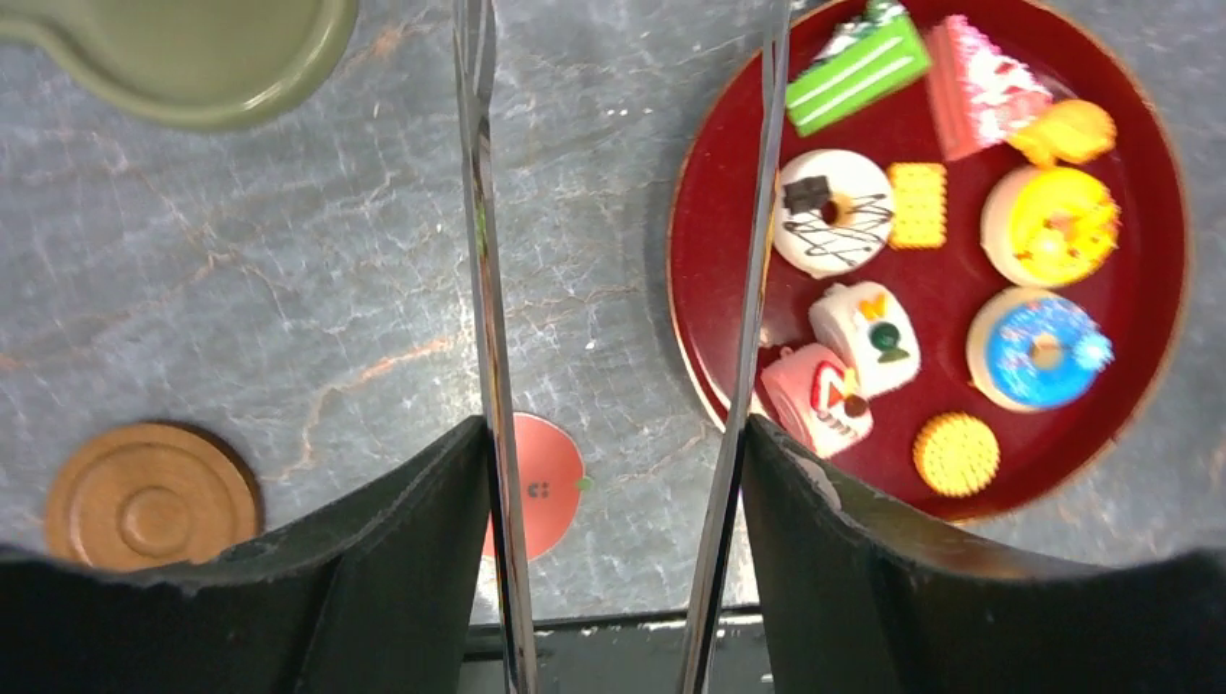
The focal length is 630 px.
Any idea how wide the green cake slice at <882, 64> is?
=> 30 mm.
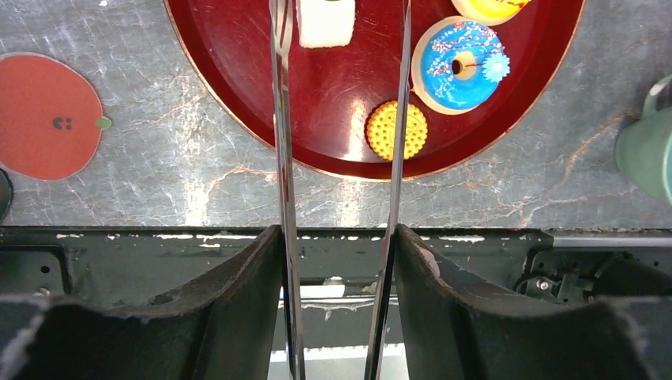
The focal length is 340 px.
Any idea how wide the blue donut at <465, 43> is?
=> 61 mm.
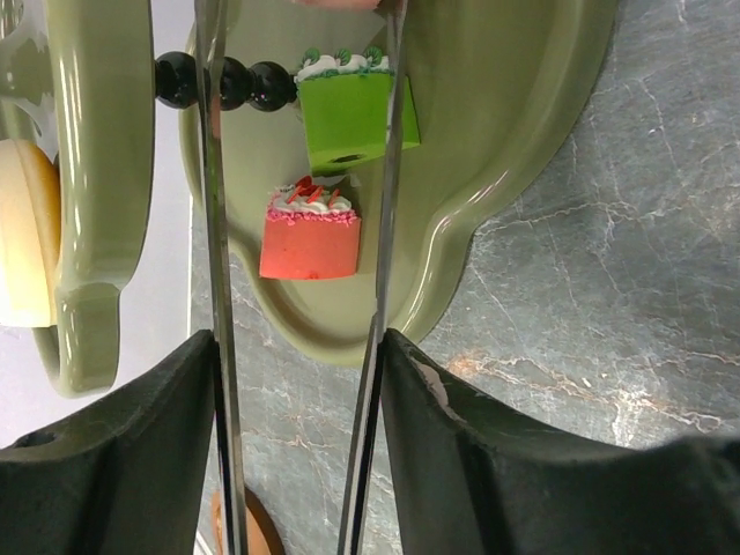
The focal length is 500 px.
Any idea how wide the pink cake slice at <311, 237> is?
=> 45 mm.
